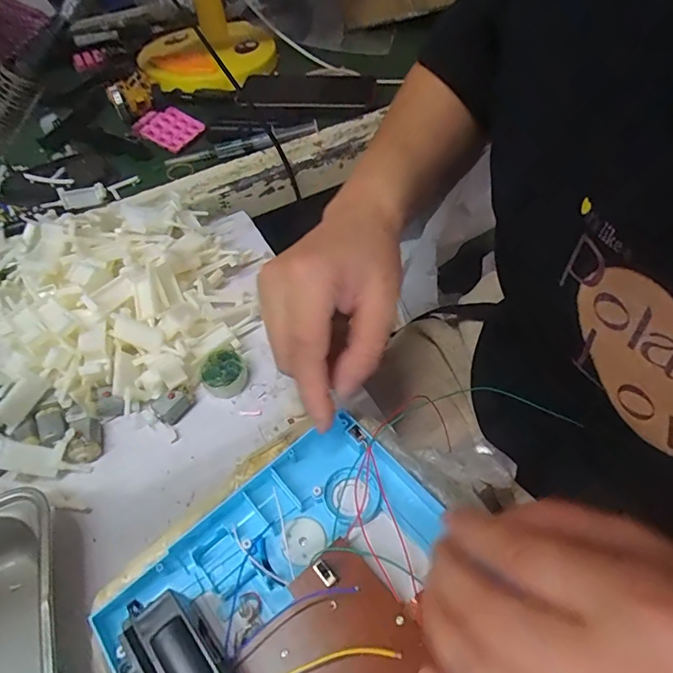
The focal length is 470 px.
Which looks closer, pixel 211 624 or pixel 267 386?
pixel 211 624

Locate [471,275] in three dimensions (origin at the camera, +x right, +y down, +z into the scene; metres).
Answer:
(0.218, -0.099, 0.767)

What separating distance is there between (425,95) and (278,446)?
0.924ft

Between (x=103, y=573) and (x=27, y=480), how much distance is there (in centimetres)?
8.2

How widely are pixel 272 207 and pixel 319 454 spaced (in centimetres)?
32.9

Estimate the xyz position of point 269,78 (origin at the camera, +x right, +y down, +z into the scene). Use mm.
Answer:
(-91, -347, 623)

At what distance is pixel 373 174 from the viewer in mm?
311

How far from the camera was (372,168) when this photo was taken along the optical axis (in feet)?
1.040

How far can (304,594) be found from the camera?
22.9cm

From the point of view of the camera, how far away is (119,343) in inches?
13.53

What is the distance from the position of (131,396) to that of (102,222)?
0.574 feet

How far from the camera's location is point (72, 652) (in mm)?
248

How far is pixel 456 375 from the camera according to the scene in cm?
39.3

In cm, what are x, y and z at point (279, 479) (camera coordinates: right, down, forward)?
(-3.2, 8.0, 26.5)

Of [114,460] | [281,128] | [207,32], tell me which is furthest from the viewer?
[207,32]

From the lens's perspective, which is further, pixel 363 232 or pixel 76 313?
pixel 76 313

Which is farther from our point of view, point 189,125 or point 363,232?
point 189,125

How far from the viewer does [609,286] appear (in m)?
0.201

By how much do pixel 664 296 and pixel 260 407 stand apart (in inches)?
9.64

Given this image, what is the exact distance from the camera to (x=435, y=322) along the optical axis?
1.429 ft

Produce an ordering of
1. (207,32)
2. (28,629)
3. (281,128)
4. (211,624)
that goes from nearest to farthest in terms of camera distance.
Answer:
(211,624)
(28,629)
(281,128)
(207,32)

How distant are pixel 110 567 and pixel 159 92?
55.9 cm

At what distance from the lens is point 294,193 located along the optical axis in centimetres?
51.9
